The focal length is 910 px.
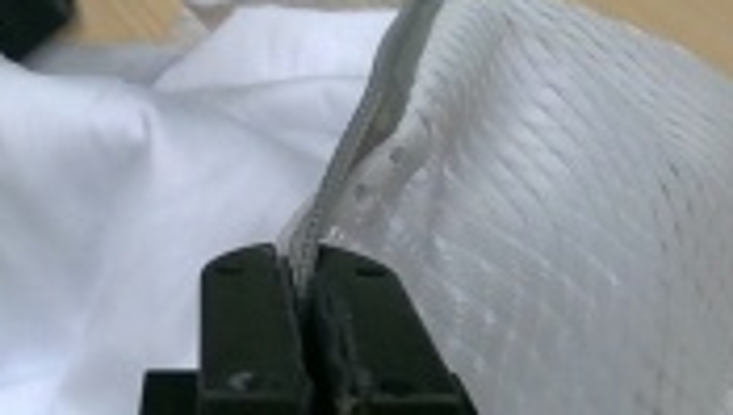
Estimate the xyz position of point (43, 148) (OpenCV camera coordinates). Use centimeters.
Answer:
(-5.9, -1.1, 16.0)

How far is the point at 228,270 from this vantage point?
3.82 inches

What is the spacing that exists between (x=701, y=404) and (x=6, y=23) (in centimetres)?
17.1

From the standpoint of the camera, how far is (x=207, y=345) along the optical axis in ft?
0.266

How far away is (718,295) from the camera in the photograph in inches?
8.50

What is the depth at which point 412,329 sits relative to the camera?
87 millimetres

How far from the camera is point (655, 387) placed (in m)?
0.201

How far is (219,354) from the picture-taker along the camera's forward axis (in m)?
0.080

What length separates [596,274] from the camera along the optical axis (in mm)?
189

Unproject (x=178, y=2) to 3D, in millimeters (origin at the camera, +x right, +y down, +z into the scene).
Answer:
(-67, -72, 317)

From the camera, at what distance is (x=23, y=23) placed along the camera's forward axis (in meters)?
0.187

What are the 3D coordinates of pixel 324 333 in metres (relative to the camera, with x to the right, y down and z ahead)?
(-0.004, 0.012, 0.089)

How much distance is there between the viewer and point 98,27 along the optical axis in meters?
0.305
